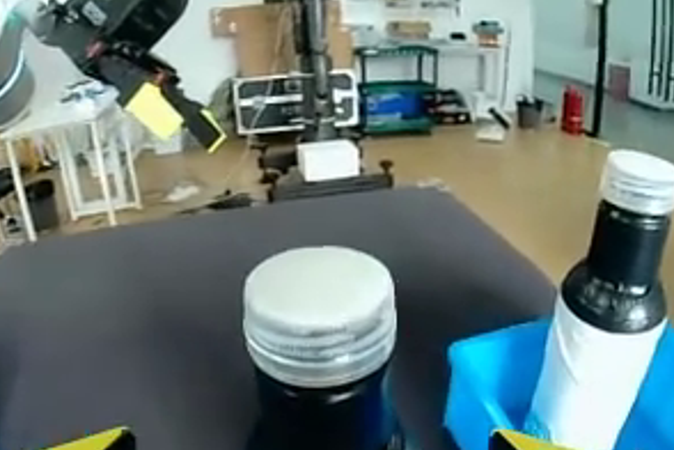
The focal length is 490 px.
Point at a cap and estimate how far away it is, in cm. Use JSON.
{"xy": [317, 304], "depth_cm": 11.5}
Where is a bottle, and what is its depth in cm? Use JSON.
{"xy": [606, 329], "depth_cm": 20.6}
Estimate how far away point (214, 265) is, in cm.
54.1
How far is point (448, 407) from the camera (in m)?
0.316
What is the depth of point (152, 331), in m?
0.433
